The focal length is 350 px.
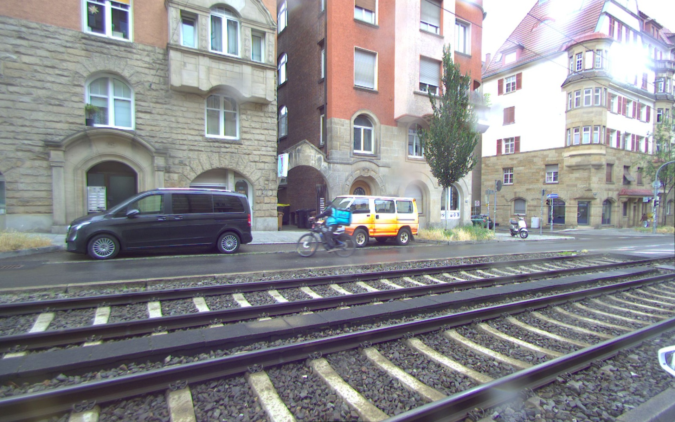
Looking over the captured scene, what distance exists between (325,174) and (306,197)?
3060 millimetres

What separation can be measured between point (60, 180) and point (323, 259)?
974cm

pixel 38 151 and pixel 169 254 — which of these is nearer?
pixel 169 254

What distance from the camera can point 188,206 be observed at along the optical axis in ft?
33.9

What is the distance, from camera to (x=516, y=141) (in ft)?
123

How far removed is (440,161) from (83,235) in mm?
15077

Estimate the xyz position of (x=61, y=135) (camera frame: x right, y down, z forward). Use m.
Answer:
(-9.83, -2.65, 12.20)

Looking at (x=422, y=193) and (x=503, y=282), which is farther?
(x=422, y=193)

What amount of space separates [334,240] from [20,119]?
1126 centimetres

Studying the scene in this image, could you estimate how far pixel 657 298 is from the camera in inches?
272

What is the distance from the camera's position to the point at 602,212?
1365 inches

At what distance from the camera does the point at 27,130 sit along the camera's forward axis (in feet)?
38.5

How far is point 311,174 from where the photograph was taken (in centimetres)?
1964

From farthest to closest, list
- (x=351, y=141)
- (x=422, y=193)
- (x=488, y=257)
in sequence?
1. (x=422, y=193)
2. (x=351, y=141)
3. (x=488, y=257)

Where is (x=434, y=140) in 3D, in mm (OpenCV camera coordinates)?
(4439, -3298, 16305)

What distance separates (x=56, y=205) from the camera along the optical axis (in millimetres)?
12007

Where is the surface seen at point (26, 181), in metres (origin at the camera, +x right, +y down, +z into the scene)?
(-10.65, -1.03, 11.76)

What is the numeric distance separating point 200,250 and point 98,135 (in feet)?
20.9

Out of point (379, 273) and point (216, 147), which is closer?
point (379, 273)

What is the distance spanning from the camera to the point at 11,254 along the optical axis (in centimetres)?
887

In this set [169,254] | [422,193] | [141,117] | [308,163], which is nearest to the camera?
[169,254]

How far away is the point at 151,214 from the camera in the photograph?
9540 millimetres

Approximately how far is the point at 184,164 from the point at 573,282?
1374cm
